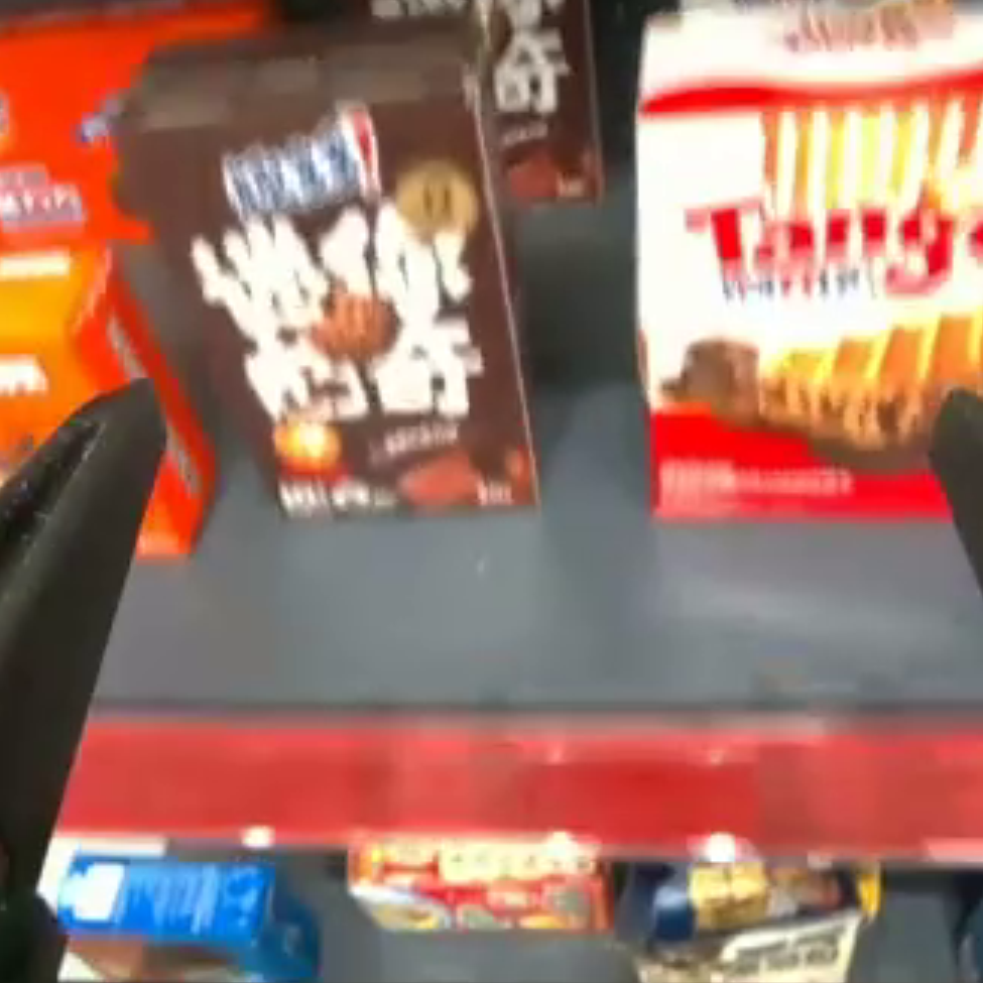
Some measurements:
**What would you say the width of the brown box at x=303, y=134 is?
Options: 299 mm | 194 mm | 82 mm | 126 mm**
82 mm

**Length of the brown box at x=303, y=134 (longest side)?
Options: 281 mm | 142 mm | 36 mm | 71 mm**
142 mm

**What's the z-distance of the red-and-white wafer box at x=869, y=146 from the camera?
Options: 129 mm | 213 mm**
213 mm

